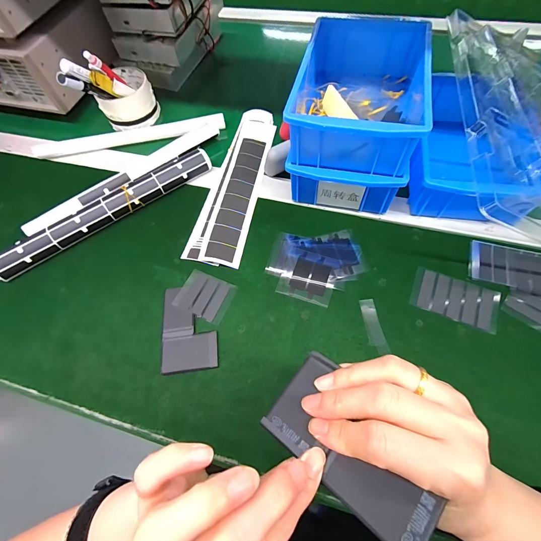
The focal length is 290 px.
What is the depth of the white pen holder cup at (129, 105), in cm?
47.2
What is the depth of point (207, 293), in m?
0.337
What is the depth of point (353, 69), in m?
0.304
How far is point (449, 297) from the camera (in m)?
0.318
